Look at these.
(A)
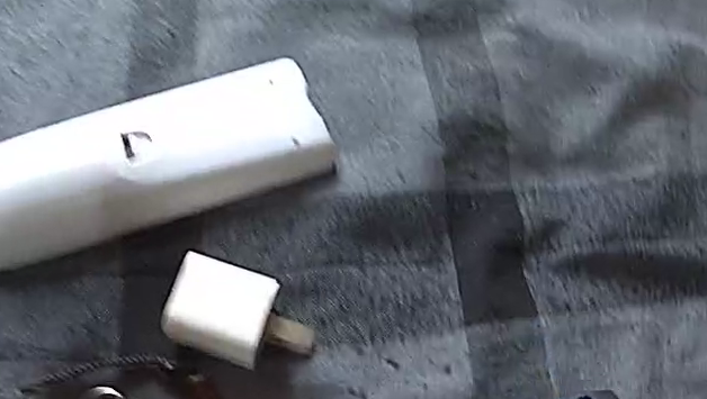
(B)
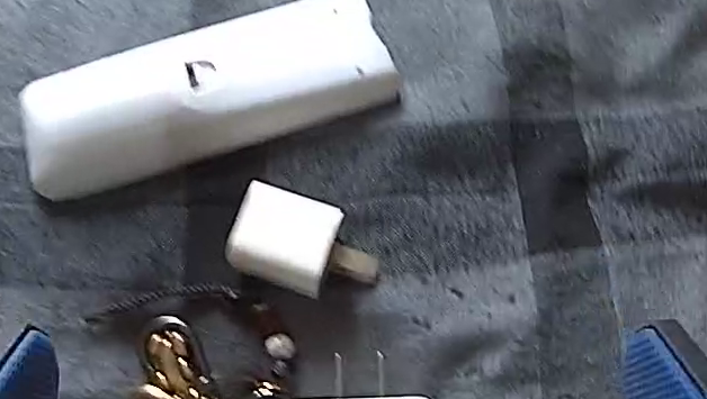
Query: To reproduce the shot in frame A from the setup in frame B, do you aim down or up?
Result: Up.
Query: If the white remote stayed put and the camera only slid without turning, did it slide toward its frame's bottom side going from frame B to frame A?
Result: No.
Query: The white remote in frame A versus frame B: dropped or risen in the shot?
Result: Dropped.
